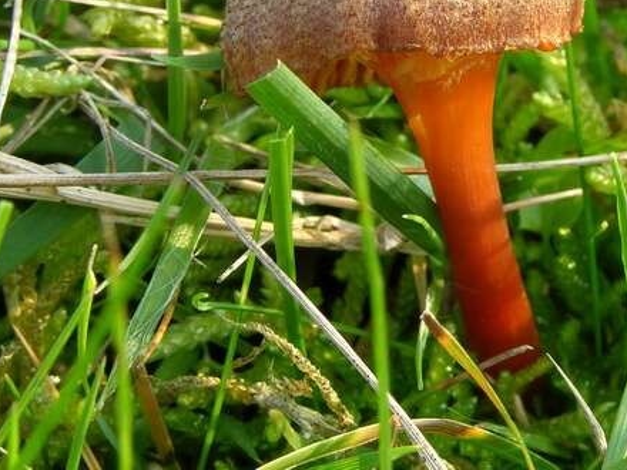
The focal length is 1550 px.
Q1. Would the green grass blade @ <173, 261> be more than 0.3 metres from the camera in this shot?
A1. nope

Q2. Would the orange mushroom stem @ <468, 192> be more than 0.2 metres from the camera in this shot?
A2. nope

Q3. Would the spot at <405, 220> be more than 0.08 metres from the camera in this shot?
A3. yep

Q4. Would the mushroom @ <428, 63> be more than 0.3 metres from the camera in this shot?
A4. nope

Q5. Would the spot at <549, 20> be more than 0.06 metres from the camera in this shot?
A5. yep

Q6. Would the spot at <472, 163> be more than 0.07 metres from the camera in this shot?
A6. yep

